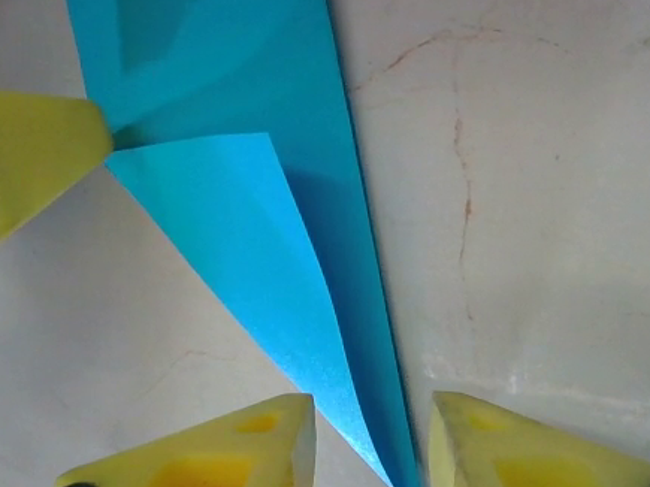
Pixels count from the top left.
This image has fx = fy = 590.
For this image, is the spot at [206, 265] less than 80 mm away from the camera? No.
From the camera's point of view, is the spot at [589, 336] or the spot at [67, 208] farther away? The spot at [67, 208].
how far away is the spot at [605, 405] from the spot at [67, 208]
Use millimetres. Around 175 mm.
How far from the camera would you say the spot at [628, 72] is in millimetres? Around 96 mm.
